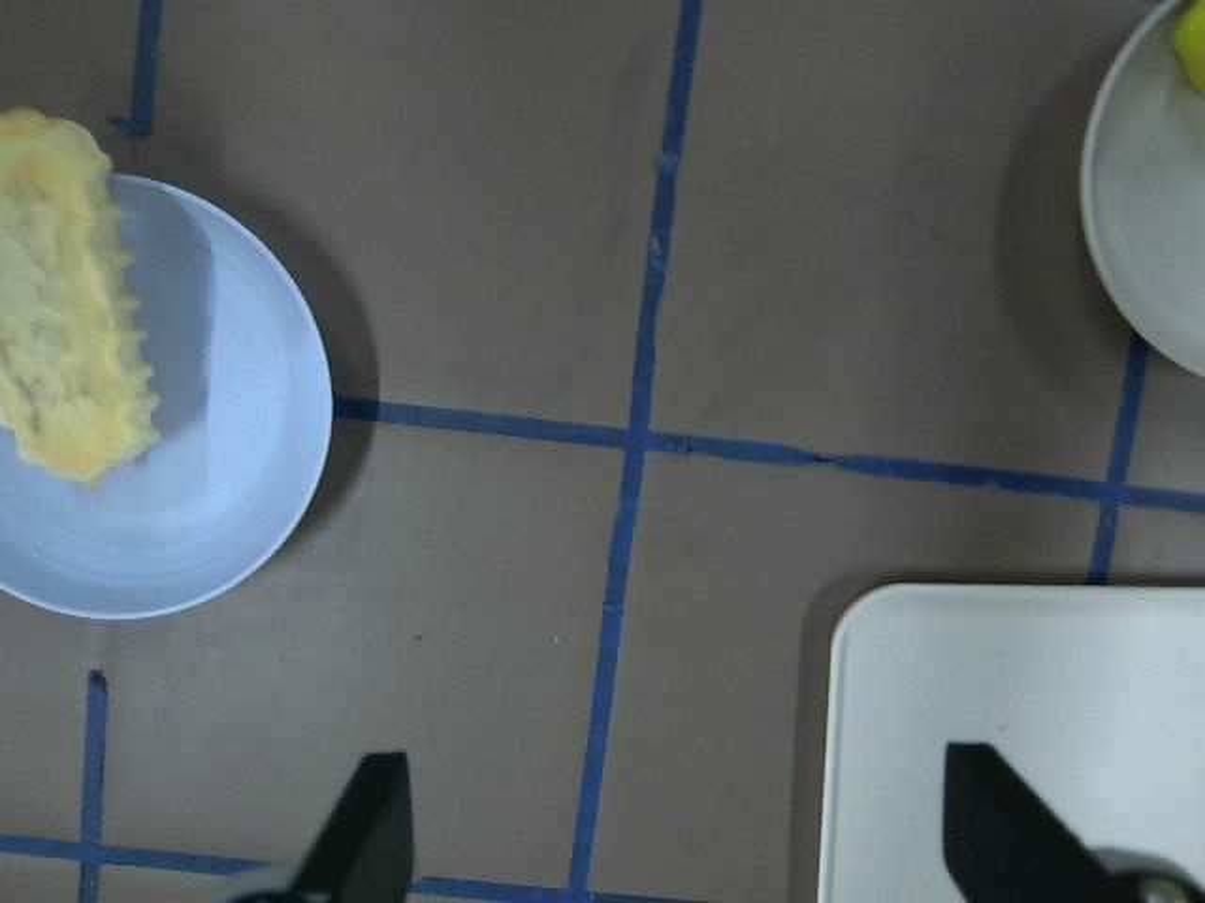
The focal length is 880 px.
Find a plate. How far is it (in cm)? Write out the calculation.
Position in the image: (191, 516)
Opposite edges: (89, 615), (255, 237)
Size in the image = sqrt((255 - 89)**2 + (615 - 237)**2) = 413 px
Physical size ~ 18.9 cm
Depth = focal length * physical size / size in the image = 880 * 18.9 / 413 = 40.3 cm
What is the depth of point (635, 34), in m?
0.398
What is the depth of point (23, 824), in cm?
43.2
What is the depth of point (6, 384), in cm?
36.1
